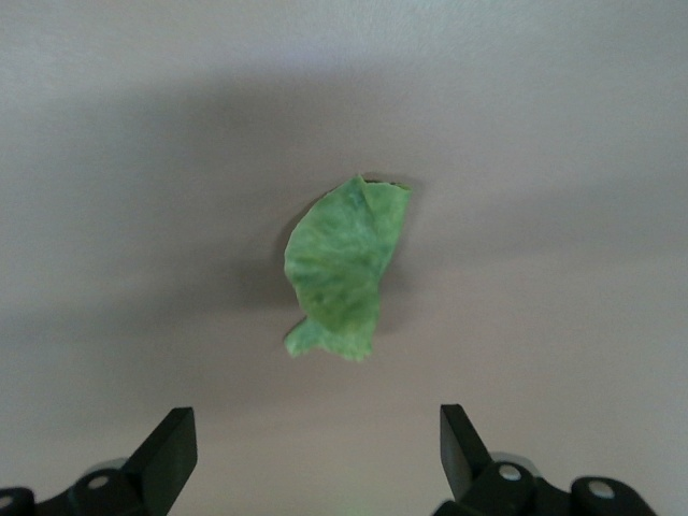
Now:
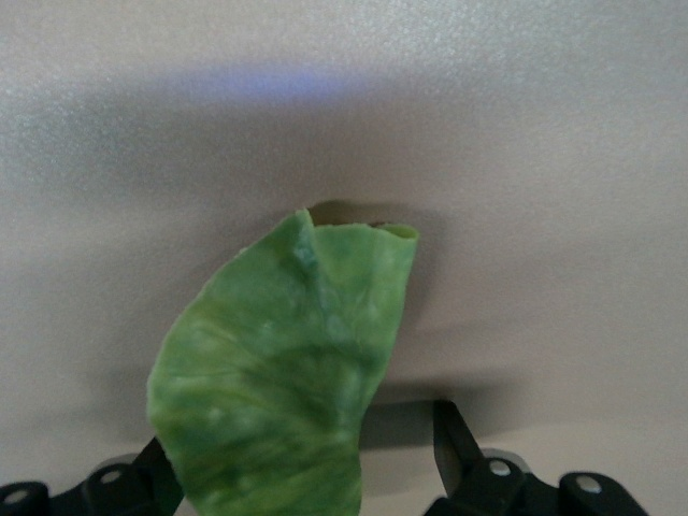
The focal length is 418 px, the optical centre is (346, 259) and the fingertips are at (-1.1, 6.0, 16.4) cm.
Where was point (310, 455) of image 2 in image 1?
[355, 290]
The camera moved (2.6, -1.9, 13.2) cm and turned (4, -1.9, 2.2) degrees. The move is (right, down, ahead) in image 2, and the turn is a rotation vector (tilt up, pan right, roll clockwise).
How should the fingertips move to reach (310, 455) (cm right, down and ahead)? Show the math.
In image 1: (355, 290)
Lens distortion: small
Without the rotation = (355, 290) rotated by (-4, 1.9, -2.2) degrees = (371, 319)
Shift in y = 319 - 455 = -136 px
Pixels from centre = 319 - 259 = 60 px
Depth = (focal length · move down - pixels from centre · move ahead) / shift = (418 · (-1.9) - 60 · 13.2) / (-136) = (-794.2 - 792) / (-136) = -1586.2 / (-136) = 11.7 cm
Right of the camera = (x - centre x) · depth / focal length = (310 - 346) · 11.7 / 418 = -1.0 cm
Down from the camera = (y - centre y) · depth / focal length = (455 - 259) · 11.7 / 418 = 5.5 cm
From the fingertips = (right, down, depth) - fingertips = (-1.0, 5.5, 11.7) - (-1.1, 6.0, 16.4) = (0.1, -0.5, -4.7) cm
Between the fingers? maybe
